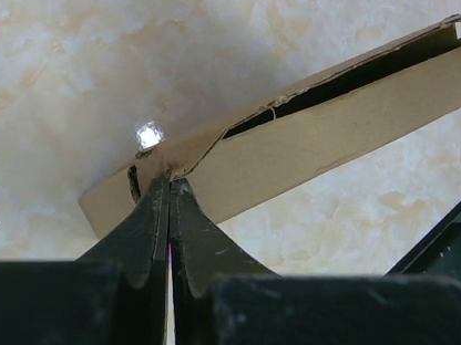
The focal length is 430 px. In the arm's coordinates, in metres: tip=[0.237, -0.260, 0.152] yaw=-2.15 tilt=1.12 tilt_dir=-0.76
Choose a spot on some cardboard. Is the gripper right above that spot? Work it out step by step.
Cardboard: at (325, 121)
Spot straight below the gripper: (104, 207)
Offset right in the image ~ 0.069 m
Offset up in the image ~ 0.031 m
Image right, in the arm's axes = (cos(yaw), sin(yaw)) = (cos(-2.15), sin(-2.15)) = (-0.547, -0.837)
Image up, in the arm's axes = (-sin(yaw), cos(yaw)) = (0.837, -0.547)
Move = offset right * image right + offset up * image up = 0.069 * (-0.547, -0.837) + 0.031 * (0.837, -0.547) = (-0.012, -0.075) m
New position = tip + move = (0.237, -0.260) + (-0.012, -0.075) = (0.225, -0.335) m
Length of the move = sqrt((-0.012)**2 + (-0.075)**2) = 0.076 m
Lined up (within 0.02 m)? 0.076 >= 0.02, so no
